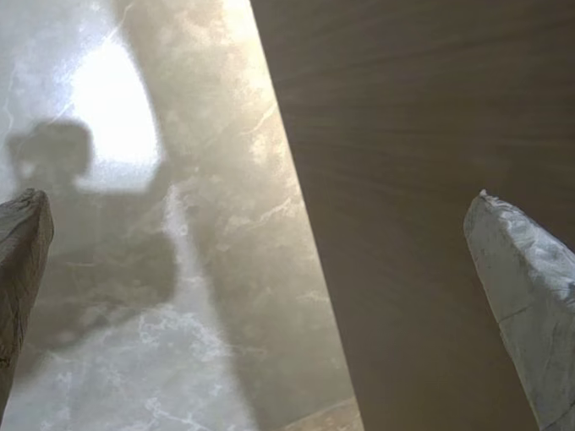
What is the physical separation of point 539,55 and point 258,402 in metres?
0.57

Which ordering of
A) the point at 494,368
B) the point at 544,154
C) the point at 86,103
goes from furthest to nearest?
1. the point at 86,103
2. the point at 494,368
3. the point at 544,154

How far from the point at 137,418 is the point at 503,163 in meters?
0.55

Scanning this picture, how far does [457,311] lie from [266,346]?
43.0cm

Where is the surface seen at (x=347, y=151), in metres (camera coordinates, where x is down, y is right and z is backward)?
(-0.033, 0.031, -0.296)

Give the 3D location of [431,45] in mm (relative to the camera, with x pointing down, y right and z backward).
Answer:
(-60, 50, -203)

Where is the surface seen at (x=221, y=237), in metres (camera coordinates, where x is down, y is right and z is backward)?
(0.026, -0.075, -0.608)

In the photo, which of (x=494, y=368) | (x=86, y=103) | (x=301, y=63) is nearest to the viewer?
(x=494, y=368)

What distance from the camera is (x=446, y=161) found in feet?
0.71

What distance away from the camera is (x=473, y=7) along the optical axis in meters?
0.18

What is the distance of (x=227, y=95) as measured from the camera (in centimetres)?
58.6

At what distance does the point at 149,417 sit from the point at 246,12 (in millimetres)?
465

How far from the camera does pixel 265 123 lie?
1.987 ft

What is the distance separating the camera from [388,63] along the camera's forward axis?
232mm

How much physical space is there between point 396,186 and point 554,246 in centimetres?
15.7

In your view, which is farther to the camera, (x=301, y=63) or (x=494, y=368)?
(x=301, y=63)

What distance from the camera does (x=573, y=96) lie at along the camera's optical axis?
15.6cm

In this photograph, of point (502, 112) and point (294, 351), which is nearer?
point (502, 112)

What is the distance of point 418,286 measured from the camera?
272 millimetres

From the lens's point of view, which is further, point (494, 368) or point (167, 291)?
point (167, 291)

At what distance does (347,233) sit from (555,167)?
0.17 m

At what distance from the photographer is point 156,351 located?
60.1 centimetres

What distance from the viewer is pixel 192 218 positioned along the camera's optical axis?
23.34 inches
